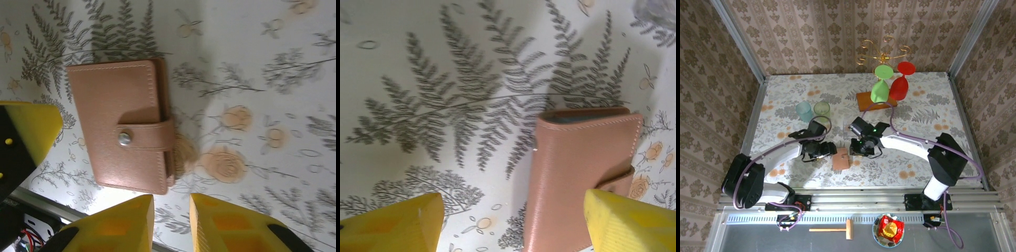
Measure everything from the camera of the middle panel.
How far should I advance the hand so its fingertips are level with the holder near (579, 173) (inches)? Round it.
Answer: 1
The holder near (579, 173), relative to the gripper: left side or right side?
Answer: right
